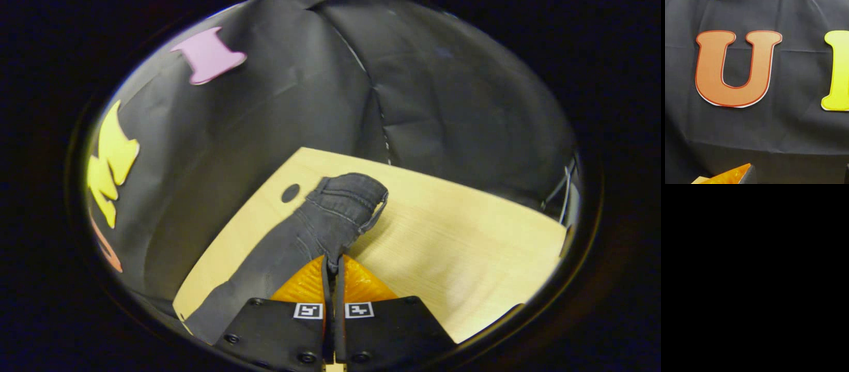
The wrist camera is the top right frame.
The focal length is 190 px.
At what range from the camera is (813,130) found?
0.55m

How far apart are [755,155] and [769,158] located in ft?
0.15

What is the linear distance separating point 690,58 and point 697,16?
8.08 inches

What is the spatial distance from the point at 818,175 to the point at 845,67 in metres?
0.43

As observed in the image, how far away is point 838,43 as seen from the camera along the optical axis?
53.3 cm

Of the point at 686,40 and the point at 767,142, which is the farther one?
the point at 686,40

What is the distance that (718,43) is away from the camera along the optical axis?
0.64 metres

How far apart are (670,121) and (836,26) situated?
71.3cm

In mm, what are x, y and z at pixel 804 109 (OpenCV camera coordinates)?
(147, 62, 557)

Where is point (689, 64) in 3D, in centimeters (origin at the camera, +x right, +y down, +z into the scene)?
(-26.4, -11.6, 66.6)

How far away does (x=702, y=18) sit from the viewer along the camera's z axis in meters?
0.69

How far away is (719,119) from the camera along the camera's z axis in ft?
2.01

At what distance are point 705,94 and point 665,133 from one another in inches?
10.35

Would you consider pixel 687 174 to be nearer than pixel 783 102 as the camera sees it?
No

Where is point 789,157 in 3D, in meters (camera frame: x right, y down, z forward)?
(0.096, 0.242, 0.562)

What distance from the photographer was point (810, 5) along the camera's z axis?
575mm

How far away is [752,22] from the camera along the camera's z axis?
2.052 feet

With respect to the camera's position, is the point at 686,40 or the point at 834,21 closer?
the point at 834,21

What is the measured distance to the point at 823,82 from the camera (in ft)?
1.79

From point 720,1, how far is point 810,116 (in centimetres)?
61.8

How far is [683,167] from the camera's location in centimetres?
68.3
